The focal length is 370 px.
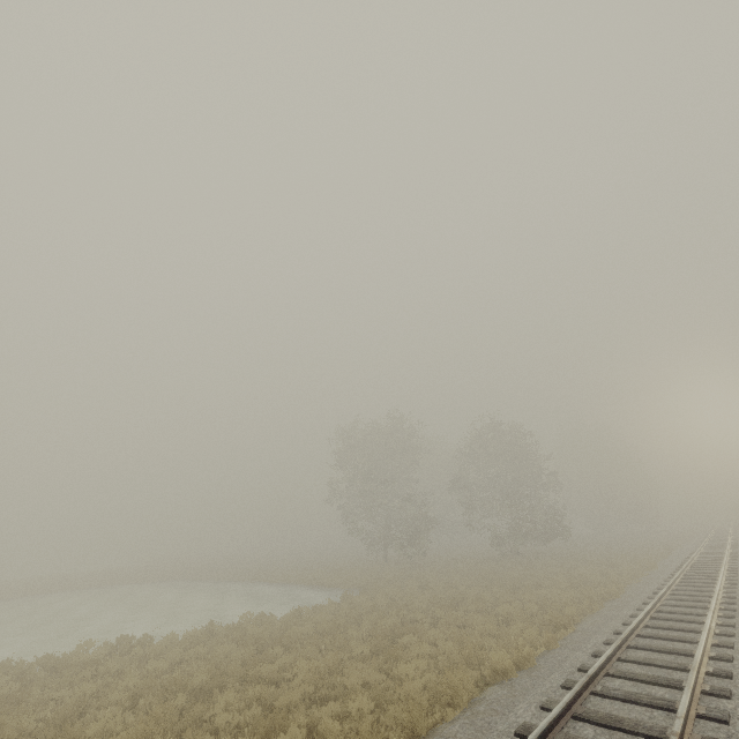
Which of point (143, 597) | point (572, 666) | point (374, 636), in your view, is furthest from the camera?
point (143, 597)

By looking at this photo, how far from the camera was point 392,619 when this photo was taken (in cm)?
1393

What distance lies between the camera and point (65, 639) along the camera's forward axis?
57.9ft

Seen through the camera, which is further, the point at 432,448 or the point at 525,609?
the point at 432,448

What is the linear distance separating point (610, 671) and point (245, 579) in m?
32.6

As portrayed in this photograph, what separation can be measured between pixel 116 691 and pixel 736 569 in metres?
26.3

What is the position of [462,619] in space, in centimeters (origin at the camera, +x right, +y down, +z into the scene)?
(352, 946, 1398)

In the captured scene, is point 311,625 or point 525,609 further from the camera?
point 525,609

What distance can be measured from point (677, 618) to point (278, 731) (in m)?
11.8

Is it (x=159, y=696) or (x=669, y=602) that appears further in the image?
(x=669, y=602)

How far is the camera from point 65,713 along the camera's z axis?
828 cm

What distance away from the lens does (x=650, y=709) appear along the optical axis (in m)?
6.31

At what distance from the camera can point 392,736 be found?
6781 mm

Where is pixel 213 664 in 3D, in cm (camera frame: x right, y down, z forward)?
(-418, 788, 987)

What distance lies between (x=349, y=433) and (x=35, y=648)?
80.6 ft

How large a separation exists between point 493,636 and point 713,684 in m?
6.80

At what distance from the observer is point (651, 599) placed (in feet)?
45.2

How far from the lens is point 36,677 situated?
34.8 ft

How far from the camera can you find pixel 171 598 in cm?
2625

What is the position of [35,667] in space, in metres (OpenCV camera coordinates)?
(-10.76, 9.61, 11.90)

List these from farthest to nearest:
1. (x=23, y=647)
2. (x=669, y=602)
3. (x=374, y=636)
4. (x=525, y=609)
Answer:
1. (x=23, y=647)
2. (x=525, y=609)
3. (x=669, y=602)
4. (x=374, y=636)

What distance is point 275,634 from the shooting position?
45.2 feet
